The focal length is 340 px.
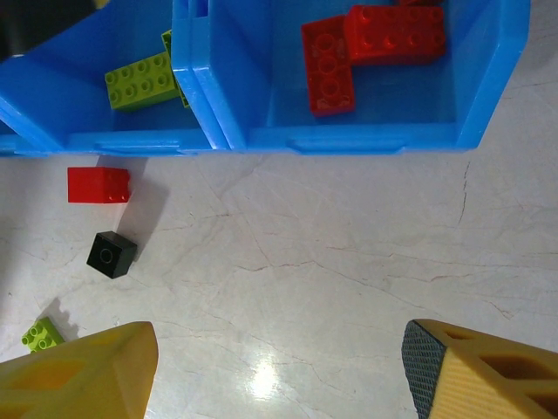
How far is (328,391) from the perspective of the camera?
0.28 meters

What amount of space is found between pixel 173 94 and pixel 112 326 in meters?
0.23

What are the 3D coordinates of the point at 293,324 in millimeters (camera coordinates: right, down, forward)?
(15, 95, 286)

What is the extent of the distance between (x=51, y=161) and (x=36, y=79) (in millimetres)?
121

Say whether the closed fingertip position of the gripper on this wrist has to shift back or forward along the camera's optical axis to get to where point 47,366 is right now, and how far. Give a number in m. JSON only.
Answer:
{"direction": "back", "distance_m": 0.024}

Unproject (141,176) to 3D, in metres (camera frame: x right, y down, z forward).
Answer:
(-0.124, -0.031, 0.317)

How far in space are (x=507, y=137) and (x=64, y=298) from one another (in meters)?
0.42

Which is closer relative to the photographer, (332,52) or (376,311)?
(332,52)

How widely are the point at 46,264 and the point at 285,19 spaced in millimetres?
330

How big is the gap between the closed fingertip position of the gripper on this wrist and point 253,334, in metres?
0.22

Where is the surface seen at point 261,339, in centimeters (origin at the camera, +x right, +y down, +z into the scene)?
(-1.1, 11.0, 29.4)

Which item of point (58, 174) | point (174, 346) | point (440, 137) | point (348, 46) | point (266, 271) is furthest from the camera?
point (58, 174)

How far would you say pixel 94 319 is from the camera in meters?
0.34

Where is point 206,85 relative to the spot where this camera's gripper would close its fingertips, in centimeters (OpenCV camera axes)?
(-3.9, -10.3, 9.4)

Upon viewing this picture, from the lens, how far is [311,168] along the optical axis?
276 millimetres

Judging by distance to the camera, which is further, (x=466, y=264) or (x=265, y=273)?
(x=265, y=273)

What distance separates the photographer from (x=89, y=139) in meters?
0.26

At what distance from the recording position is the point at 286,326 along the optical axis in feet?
0.94

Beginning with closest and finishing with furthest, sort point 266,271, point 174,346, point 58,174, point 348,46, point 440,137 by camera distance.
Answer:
point 440,137 < point 348,46 < point 266,271 < point 174,346 < point 58,174

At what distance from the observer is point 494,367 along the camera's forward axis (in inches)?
2.76

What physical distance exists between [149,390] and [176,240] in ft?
0.75

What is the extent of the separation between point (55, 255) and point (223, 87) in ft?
0.90

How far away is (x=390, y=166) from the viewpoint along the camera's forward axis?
261mm

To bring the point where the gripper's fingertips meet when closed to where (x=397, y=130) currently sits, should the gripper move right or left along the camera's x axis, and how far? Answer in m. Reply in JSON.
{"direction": "right", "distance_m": 0.072}

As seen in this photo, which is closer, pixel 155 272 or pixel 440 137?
pixel 440 137

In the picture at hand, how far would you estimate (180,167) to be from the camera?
0.31 metres

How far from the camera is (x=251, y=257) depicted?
0.960 feet
